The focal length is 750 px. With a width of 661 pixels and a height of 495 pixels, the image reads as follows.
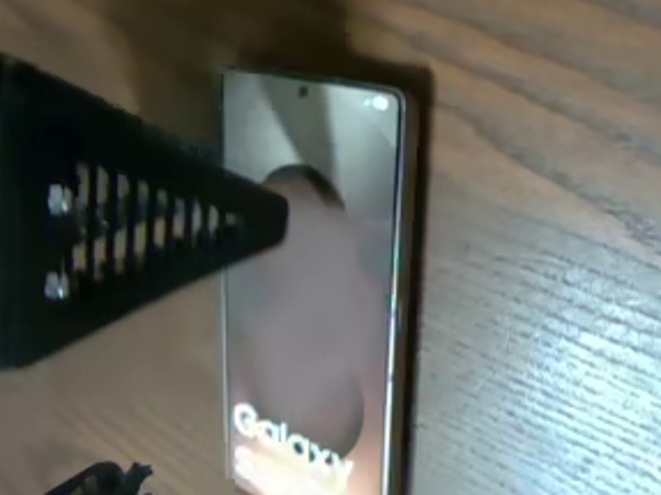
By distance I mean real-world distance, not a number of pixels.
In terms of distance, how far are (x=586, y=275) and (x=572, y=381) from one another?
0.032 metres

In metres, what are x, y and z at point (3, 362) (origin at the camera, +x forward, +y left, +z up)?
(0.191, 0.073, -0.026)

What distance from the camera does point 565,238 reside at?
19.7cm

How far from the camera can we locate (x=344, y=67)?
0.762ft

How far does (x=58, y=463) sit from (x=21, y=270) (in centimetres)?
24.2

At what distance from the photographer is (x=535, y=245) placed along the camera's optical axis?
0.204m

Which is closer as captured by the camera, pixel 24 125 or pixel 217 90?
pixel 24 125

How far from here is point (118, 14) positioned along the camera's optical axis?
29.4 centimetres

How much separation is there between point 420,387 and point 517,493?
4.5cm

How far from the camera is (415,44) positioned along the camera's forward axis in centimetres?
21.3

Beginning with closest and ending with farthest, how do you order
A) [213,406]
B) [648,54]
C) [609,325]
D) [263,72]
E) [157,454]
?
[648,54] < [609,325] < [263,72] < [213,406] < [157,454]

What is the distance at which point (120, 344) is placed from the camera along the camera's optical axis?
34.4 cm

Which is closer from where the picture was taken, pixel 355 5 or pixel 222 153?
pixel 355 5

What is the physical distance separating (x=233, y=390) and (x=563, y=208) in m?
0.149

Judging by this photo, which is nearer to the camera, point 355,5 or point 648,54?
point 648,54

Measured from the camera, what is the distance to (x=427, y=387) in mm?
241

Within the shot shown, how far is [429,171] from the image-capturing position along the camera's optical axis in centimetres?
22.1

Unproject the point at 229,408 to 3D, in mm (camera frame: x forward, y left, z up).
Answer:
(295, 36, -60)

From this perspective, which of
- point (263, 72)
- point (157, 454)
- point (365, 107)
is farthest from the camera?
point (157, 454)

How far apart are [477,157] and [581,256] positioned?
0.041m

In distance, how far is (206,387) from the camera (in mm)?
314

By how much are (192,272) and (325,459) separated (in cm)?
9.0

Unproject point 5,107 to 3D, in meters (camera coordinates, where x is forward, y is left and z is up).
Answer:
(0.181, 0.070, 0.031)
